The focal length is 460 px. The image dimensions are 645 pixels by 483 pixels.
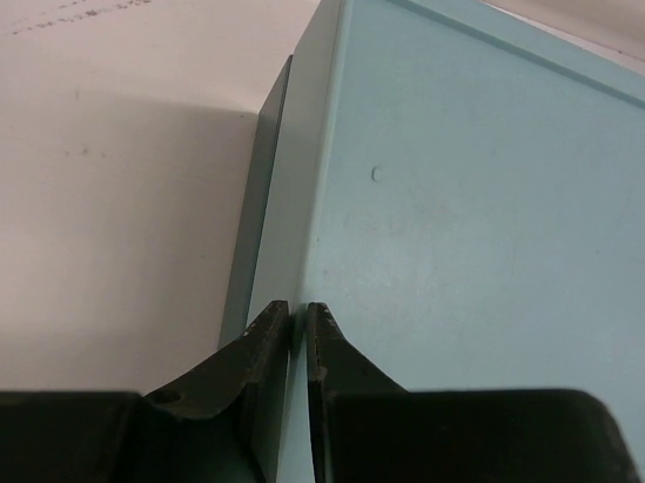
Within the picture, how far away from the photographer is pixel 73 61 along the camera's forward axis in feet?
0.961

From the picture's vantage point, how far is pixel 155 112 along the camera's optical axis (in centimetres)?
30.6

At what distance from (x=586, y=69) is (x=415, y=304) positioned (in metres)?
0.134

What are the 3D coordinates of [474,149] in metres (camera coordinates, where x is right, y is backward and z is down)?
(0.060, -0.182, -0.036)

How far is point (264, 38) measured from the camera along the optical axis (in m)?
0.338

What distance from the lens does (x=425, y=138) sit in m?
0.176

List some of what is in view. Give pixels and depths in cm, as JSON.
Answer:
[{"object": "teal box", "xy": [496, 209], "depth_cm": 18.2}]

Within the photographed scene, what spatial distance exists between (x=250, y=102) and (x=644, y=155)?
23.8 centimetres

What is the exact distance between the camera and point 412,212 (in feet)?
0.556

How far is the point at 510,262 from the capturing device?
181mm

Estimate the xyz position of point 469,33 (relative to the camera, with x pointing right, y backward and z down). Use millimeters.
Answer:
(59, -188, -84)

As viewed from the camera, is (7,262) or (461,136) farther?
(7,262)

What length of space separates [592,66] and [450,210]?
10.1 cm

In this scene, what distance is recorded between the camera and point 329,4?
7.28 inches

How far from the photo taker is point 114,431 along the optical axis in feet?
0.104

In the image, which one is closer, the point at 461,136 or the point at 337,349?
the point at 337,349

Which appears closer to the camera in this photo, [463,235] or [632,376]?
[463,235]

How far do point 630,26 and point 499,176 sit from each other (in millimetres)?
379
